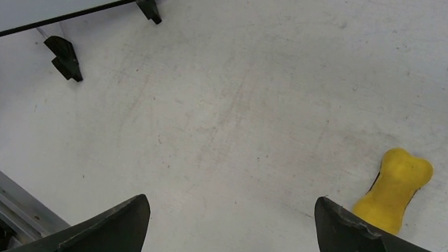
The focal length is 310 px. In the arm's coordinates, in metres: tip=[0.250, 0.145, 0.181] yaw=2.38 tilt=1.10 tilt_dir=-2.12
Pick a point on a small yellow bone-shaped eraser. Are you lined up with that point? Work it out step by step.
Small yellow bone-shaped eraser: pixel (403, 173)
Spot straight below the gripper: (303, 213)
Error right in the image ≈ 0.088 m
Error up in the image ≈ 0.032 m
Image right, in the arm's axes = (cos(yaw), sin(yaw)) = (cos(2.38), sin(2.38)) = (-0.724, 0.690)
Image up, in the arm's axes = (-sin(yaw), cos(yaw)) = (-0.690, -0.724)
Move = error right · image right + error up · image up = 0.088 · (-0.724, 0.690) + 0.032 · (-0.690, -0.724) = (-0.086, 0.038) m
Goal = tip + move = (0.250, 0.145) + (-0.086, 0.038) = (0.164, 0.183) m
Length of the move = √((-0.086)² + 0.038²) = 0.094 m
Lined up (within 0.02 m)? 0.094 ≥ 0.02, so no
